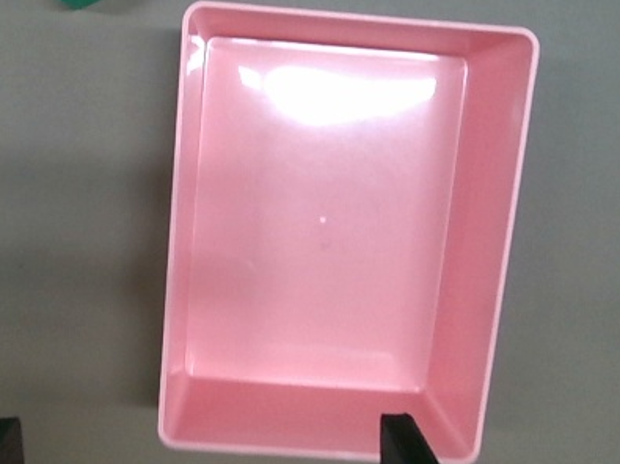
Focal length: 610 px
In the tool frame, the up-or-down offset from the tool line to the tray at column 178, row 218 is 1.7 cm up.
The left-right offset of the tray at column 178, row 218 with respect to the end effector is 3.2 cm to the left.
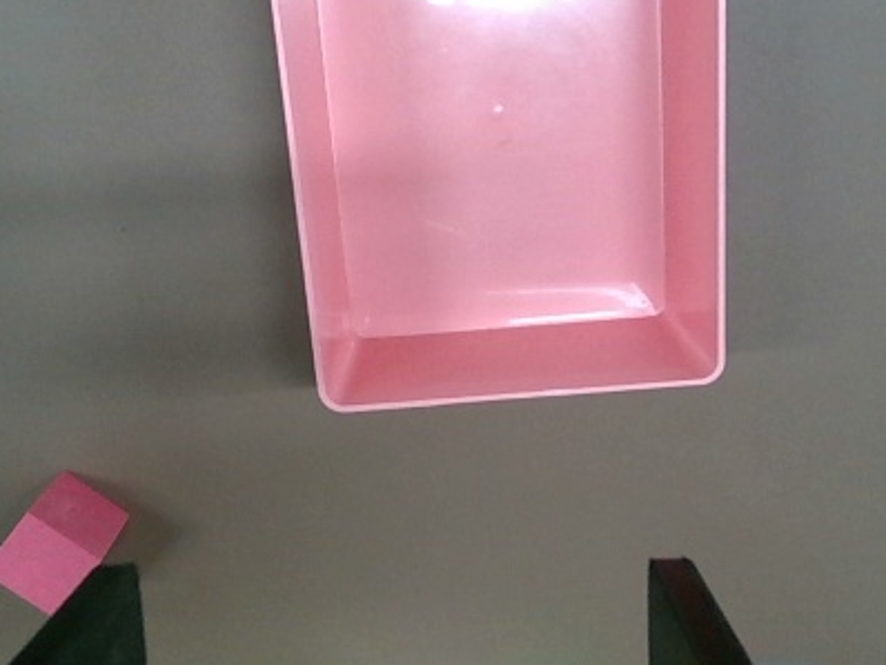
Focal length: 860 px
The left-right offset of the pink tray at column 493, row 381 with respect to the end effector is 3.9 cm to the right.
